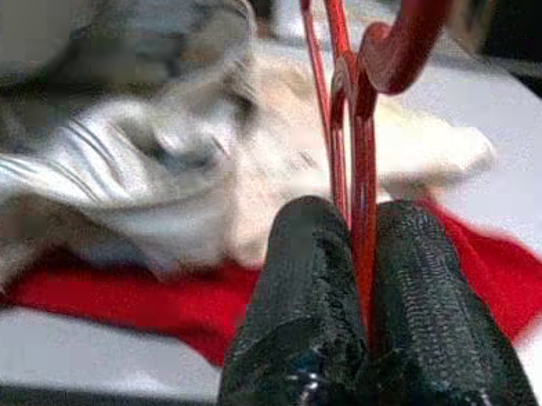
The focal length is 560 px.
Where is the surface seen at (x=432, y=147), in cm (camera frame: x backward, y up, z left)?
(-49.8, 5.1, -14.9)

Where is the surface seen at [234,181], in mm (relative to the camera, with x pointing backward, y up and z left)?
(-289, 11, 19)

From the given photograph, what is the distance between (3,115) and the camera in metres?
0.322

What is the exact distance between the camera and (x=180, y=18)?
0.360 metres

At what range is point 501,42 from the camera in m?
0.906

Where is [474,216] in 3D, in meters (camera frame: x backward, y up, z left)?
(-0.405, -0.010, -0.154)

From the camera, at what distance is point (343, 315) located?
0.203ft

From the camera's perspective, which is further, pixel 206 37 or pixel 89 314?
pixel 206 37

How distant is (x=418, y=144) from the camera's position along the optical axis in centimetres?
49.8

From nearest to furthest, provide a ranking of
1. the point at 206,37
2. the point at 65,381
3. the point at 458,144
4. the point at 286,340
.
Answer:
the point at 286,340 < the point at 65,381 < the point at 206,37 < the point at 458,144

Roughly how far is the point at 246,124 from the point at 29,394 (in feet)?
0.784

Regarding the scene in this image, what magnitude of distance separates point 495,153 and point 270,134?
0.778 ft

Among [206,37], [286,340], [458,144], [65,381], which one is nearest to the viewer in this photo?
[286,340]

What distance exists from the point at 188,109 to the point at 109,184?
0.339 ft

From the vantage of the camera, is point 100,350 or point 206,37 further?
point 206,37

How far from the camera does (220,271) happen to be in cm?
29.4

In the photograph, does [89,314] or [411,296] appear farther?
[89,314]

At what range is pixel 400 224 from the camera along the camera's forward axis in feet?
0.257

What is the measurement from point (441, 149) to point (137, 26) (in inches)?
11.34

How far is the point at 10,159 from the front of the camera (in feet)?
0.920

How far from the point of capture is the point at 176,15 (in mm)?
358

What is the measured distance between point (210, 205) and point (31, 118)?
0.129 metres
